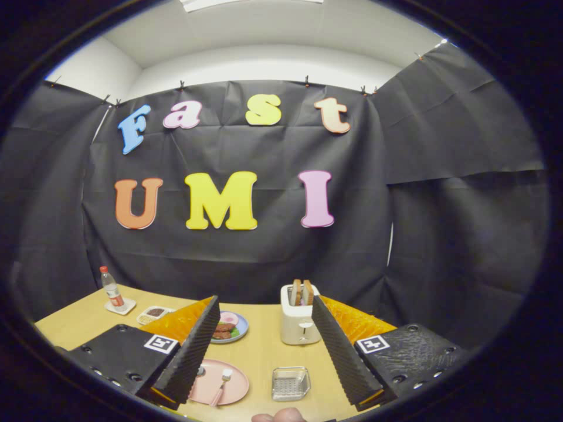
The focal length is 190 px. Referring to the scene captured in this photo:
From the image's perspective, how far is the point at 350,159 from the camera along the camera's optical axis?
92.5cm

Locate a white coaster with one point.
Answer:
[120,307]

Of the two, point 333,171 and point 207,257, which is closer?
point 207,257

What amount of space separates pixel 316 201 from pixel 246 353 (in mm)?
778

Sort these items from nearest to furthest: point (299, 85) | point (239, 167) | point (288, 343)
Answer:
point (288, 343), point (239, 167), point (299, 85)

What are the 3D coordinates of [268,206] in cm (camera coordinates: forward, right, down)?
(89.1, -5.9, -2.4)

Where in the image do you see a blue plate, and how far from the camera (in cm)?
[238,327], 51.3 cm

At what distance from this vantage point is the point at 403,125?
69.4 cm

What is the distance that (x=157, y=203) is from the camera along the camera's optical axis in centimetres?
82.2

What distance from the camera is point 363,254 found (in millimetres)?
864

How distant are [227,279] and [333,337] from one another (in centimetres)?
83.7

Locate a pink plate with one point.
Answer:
(232,388)

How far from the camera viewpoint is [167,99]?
0.878m

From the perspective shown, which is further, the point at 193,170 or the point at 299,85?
the point at 299,85

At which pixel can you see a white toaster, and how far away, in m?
[299, 323], 0.412 m

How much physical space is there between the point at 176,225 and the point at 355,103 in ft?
4.488

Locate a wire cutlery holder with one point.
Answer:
(291, 383)

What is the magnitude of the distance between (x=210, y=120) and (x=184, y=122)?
6.60 inches

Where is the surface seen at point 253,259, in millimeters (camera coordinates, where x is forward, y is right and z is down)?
(840, -130, 259)

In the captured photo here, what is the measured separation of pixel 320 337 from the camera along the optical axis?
420 millimetres

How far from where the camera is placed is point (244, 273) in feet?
2.721

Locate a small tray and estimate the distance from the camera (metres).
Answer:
[155,313], 0.485 metres

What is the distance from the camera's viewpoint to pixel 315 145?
0.961 meters
